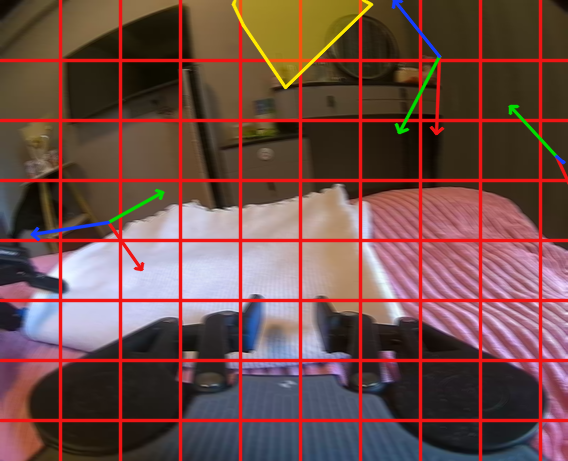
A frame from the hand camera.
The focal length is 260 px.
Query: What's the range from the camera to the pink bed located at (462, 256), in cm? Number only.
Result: 22.4
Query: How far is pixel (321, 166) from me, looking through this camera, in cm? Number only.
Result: 159.9
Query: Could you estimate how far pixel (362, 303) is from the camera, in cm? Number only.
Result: 16.4
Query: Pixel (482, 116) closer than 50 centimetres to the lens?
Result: No.
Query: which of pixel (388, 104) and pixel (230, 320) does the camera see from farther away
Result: pixel (388, 104)
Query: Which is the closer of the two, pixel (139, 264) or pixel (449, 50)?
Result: pixel (139, 264)
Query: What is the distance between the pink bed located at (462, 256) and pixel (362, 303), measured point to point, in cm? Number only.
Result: 14.1
